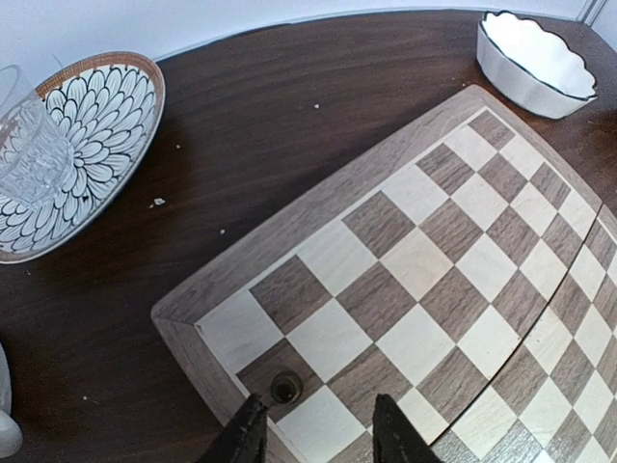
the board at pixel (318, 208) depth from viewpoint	177 mm
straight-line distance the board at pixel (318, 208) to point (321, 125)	87 mm
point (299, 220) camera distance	175 mm
